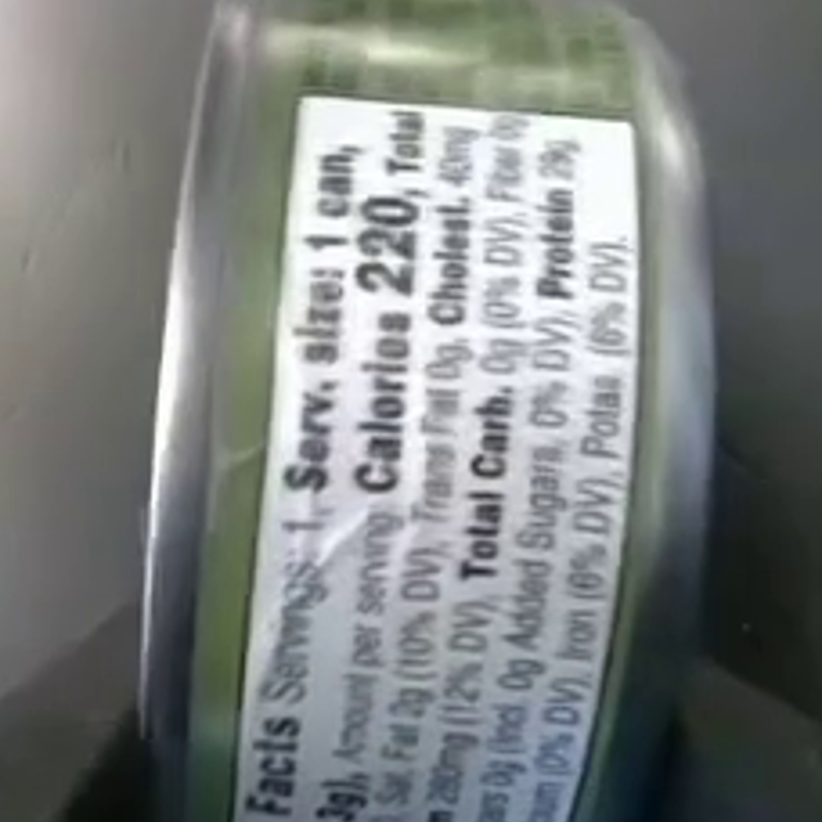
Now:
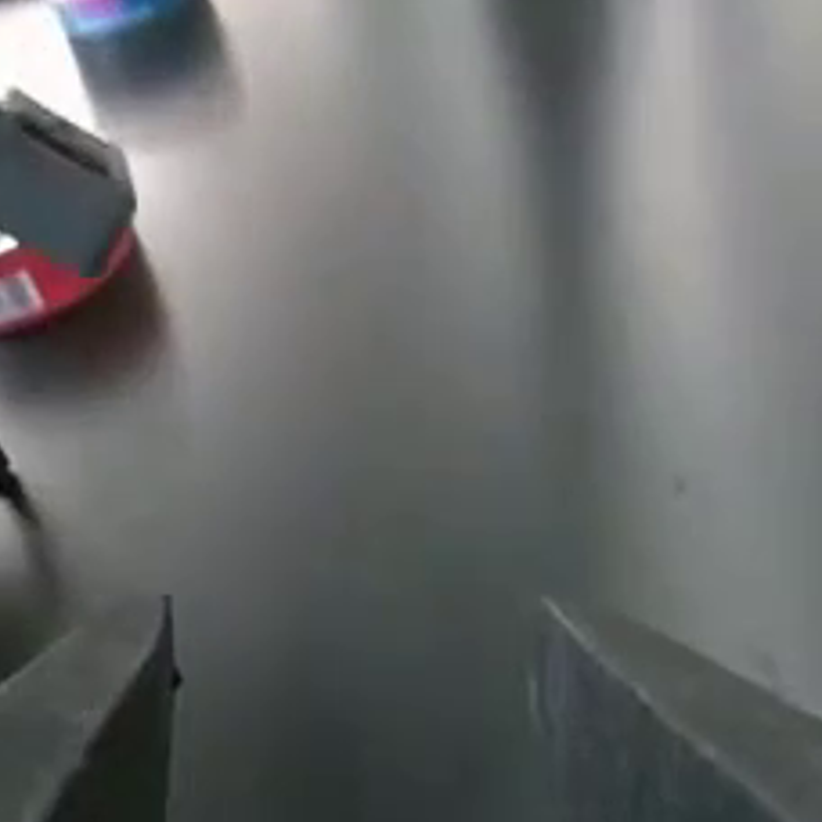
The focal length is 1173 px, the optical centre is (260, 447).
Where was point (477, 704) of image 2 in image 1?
hidden
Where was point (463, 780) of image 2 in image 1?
hidden
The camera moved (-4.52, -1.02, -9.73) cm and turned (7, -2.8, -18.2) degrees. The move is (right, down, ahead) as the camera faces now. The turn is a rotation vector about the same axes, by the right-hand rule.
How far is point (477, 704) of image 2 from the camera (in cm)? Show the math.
Match in image 1: hidden, so can't triangulate
Estimated depth ≈ 25.4 cm
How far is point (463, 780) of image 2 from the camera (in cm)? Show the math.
Match in image 1: hidden, so can't triangulate
Estimated depth ≈ 24.2 cm
